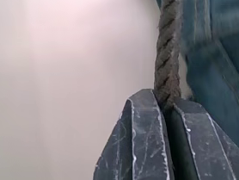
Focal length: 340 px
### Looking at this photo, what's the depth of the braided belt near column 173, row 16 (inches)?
3.5 in

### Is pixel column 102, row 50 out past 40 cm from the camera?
no

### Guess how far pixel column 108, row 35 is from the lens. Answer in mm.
233 mm

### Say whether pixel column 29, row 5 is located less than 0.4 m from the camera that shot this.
yes

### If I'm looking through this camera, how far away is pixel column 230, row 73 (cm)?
18.8 cm

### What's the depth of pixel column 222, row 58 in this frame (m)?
0.193 m

